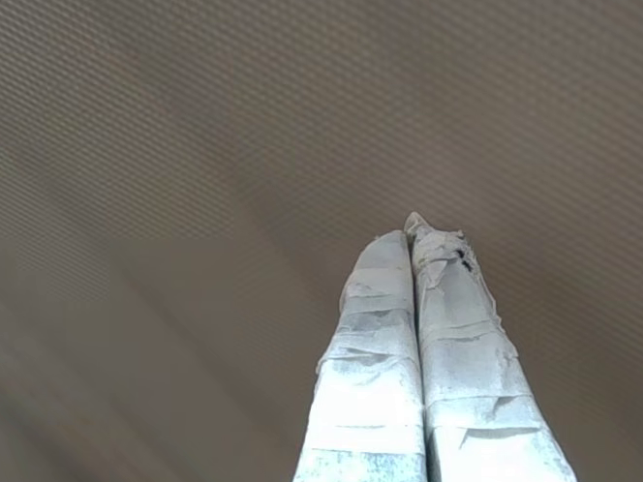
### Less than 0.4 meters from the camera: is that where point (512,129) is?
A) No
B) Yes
B)

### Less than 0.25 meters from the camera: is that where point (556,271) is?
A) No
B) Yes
B)

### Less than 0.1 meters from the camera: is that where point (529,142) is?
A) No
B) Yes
A)

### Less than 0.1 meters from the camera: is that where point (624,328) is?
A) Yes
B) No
B)

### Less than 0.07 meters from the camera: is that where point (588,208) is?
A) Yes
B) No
B)

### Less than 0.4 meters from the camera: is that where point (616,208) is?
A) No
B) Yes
B)

